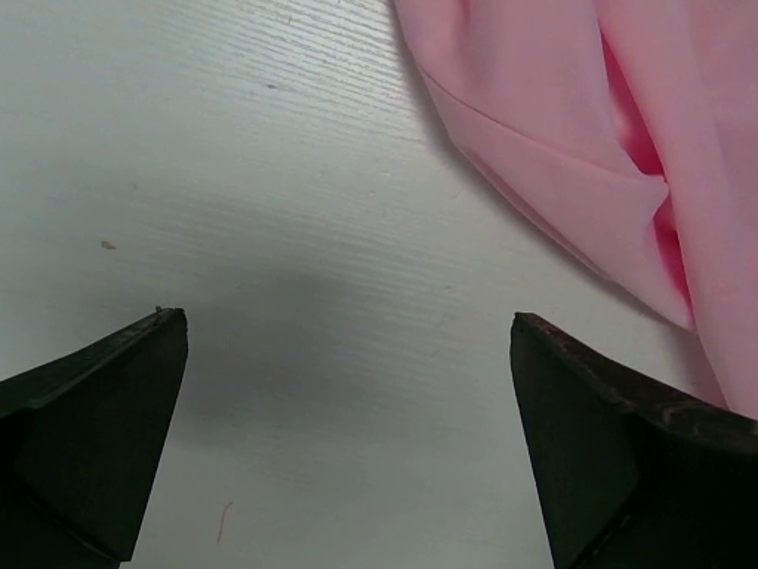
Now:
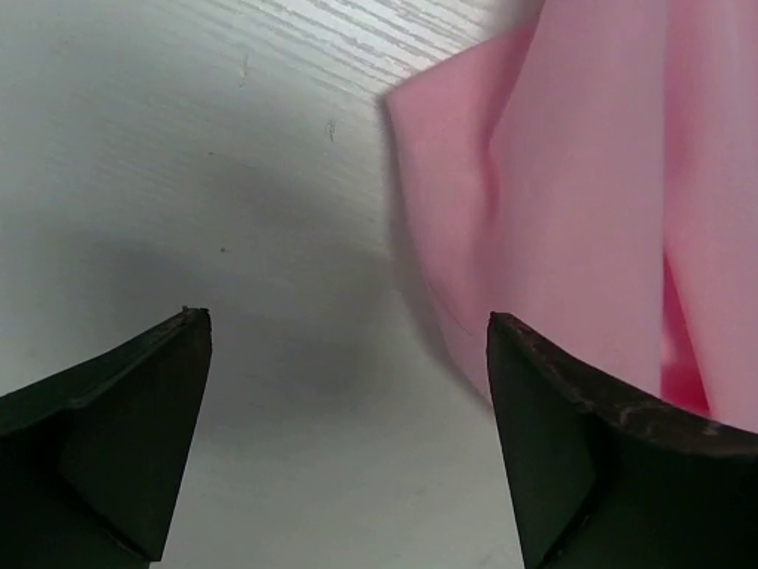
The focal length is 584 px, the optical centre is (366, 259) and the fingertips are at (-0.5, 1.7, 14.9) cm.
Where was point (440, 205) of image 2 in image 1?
[427, 18]
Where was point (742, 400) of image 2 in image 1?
[694, 167]
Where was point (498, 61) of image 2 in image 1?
out of view
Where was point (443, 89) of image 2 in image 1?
out of view
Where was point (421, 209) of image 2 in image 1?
[413, 21]
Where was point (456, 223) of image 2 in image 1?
[441, 28]
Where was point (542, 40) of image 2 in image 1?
out of view
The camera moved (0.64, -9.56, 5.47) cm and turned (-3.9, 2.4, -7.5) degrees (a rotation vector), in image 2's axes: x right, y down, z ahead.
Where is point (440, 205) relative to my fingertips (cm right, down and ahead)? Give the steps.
In image 1: (427, 18)
Lens distortion: small
With the camera's turn undone = (427, 18) rotated by (3.9, -2.4, 7.5) degrees = (438, -20)
Disparity in y = -20 − 205 = -225 px
Pixels from centre = -20 − 259 = -279 px
Depth = (focal length × move down − pixels from centre × move ahead) / disparity = (584 × (-9.56) − (-279) × 5.47) / (-225) = (-5583.04 − (-1526.13)) / (-225) = -4056.91 / (-225) = 18.0 cm
Right of the camera = (x − centre x) × depth / focal length = (440 − 366) × 18.0 / 584 = 2.3 cm
Down from the camera = (y − centre y) × depth / focal length = (205 − 259) × 18.0 / 584 = -1.7 cm
From the fingertips = (right, down, depth) − fingertips = (2.3, -1.7, 18.0) − (-0.5, 1.7, 14.9) = (2.8, -3.4, 3.1) cm
Between the fingers? no
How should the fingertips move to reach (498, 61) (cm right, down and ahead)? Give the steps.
In image 1: out of view, so can't triangulate
Estimated depth ≈ 17.7 cm
Right of the camera = (x − centre x) × depth / focal length = (498 − 366) × 17.7 / 584 = 4.0 cm
Down from the camera = (y − centre y) × depth / focal length = (61 − 259) × 17.7 / 584 = -6.0 cm
From the fingertips = (right, down, depth) − fingertips = (4.0, -6.0, 17.7) − (-0.5, 1.7, 14.9) = (4.5, -7.7, 2.8) cm
Between the fingers? no
